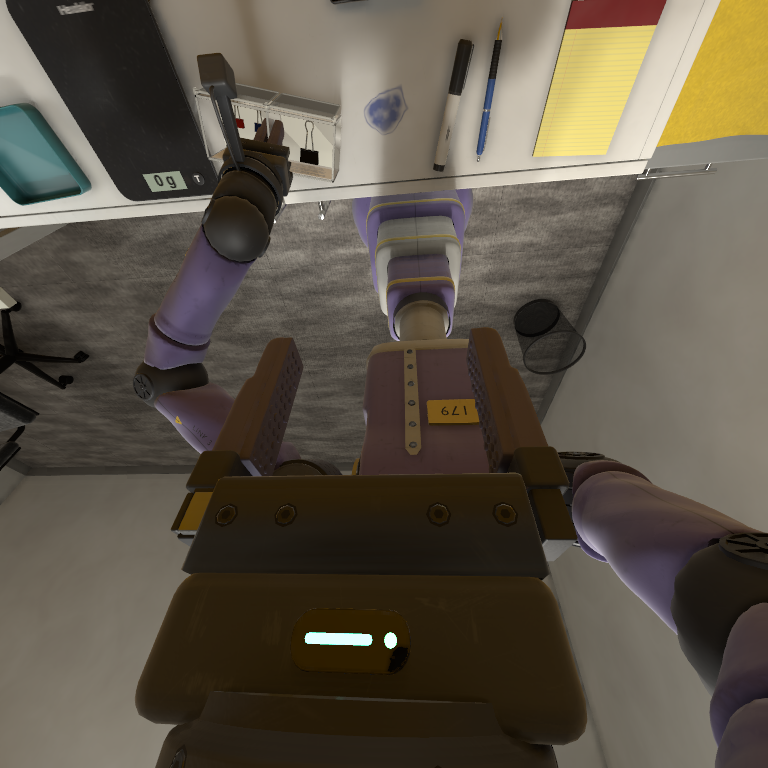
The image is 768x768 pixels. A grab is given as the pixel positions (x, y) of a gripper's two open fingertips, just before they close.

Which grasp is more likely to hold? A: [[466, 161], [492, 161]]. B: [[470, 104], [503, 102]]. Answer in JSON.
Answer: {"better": "B", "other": "off_balance"}

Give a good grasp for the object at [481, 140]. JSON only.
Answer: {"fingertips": [[475, 98], [500, 97]]}

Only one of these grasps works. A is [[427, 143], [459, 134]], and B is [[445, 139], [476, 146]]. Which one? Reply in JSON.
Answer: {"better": "A", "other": "finger_hits_object"}

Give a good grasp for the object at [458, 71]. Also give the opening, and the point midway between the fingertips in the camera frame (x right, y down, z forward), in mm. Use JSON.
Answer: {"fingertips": [[435, 109], [463, 114]], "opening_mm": 39, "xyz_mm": [90, -375, 436]}

